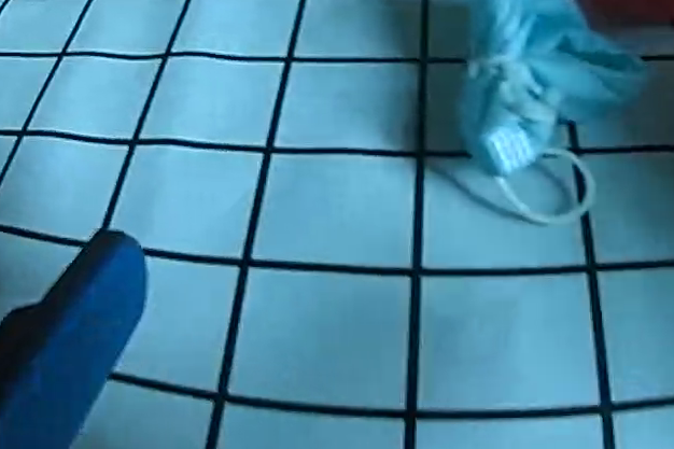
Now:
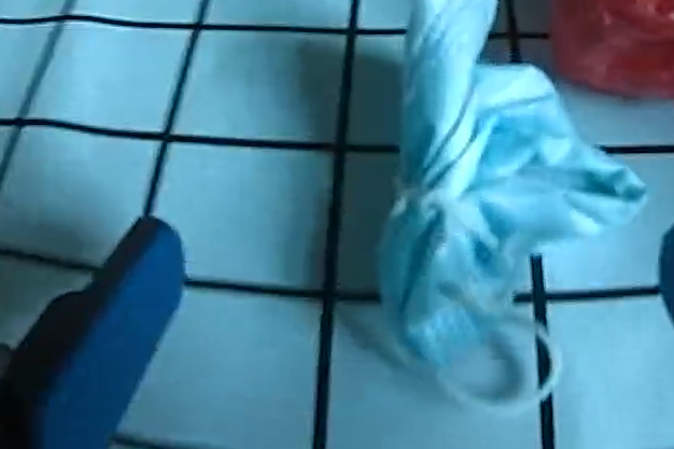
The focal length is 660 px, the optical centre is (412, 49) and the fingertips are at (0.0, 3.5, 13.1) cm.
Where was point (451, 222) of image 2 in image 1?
[509, 72]
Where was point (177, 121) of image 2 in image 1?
[296, 49]
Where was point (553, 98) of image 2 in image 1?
[577, 10]
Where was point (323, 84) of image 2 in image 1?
[407, 21]
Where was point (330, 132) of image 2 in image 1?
[415, 51]
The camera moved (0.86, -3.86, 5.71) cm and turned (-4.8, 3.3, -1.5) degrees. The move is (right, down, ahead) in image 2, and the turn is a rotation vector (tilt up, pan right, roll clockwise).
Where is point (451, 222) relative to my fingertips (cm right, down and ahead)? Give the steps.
In image 1: (509, 72)
Lens distortion: small
Corrected for the turn = (509, 72) rotated by (4.8, -3.3, 1.5) degrees = (471, 19)
Parallax in y = 19 - 222 = -203 px
Pixels from centre = 19 - 49 = -30 px
Depth = (focal length * move down - pixels from centre * move ahead) / parallax = (660 * (-3.86) - (-30) * 5.71) / (-203) = (-2547.6 - (-171.3)) / (-203) = -2376.3 / (-203) = 11.7 cm
Right of the camera = (x - centre x) * depth / focal length = (451 - 412) * 11.7 / 660 = 0.7 cm
Down from the camera = (y - centre y) * depth / focal length = (222 - 49) * 11.7 / 660 = 3.1 cm
Offset = (right, down, depth) - fingertips = (0.7, 3.1, 11.7) - (0.0, 3.5, 13.1) = (0.7, -0.4, -1.4) cm
Between the fingers? yes
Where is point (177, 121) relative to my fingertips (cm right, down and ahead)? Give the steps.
In image 1: (296, 49)
Lens distortion: small
Corrected for the turn = (296, 49) rotated by (4.8, -3.3, 1.5) degrees = (257, -10)
Parallax in y = -10 - 121 = -131 px
Pixels from centre = -10 - 49 = -59 px
Depth = (focal length * move down - pixels from centre * move ahead) / parallax = (660 * (-3.86) - (-59) * 5.71) / (-131) = (-2547.6 - (-336.89)) / (-131) = -2210.71 / (-131) = 16.9 cm
Right of the camera ~ -6.3 cm
Down from the camera ~ 1.9 cm
Offset = (right, down, depth) - fingertips = (-6.3, 1.9, 16.9) - (0.0, 3.5, 13.1) = (-6.3, -1.6, 3.8) cm
Between the fingers? no
